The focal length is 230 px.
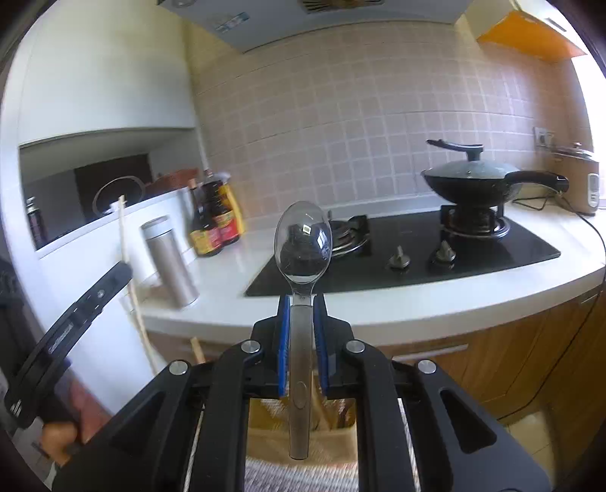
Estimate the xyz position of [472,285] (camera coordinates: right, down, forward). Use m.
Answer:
(0.285, 0.066, 0.312)

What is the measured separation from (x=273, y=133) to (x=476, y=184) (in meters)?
0.691

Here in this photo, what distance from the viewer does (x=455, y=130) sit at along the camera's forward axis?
63.5 cm

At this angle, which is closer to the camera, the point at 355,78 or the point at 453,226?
the point at 453,226

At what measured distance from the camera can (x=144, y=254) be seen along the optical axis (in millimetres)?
560

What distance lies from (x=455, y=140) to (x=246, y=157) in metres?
0.800

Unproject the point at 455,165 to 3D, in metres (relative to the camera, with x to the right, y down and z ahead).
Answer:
(0.382, -0.202, 0.466)

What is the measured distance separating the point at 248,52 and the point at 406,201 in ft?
2.790

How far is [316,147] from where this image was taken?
782 millimetres

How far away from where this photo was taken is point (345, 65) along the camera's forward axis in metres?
0.634

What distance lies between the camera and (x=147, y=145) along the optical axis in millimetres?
773

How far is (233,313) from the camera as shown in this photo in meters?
0.403

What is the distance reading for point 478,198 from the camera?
1.324ft

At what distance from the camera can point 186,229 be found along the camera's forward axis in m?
0.755

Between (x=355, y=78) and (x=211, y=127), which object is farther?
(x=211, y=127)

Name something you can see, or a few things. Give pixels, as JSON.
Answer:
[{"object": "metal spoon", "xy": [303, 242]}, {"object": "basket", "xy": [264, 420]}, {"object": "striped cloth", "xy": [303, 475]}]

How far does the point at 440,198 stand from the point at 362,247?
1.418ft

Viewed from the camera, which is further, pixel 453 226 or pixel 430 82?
pixel 430 82
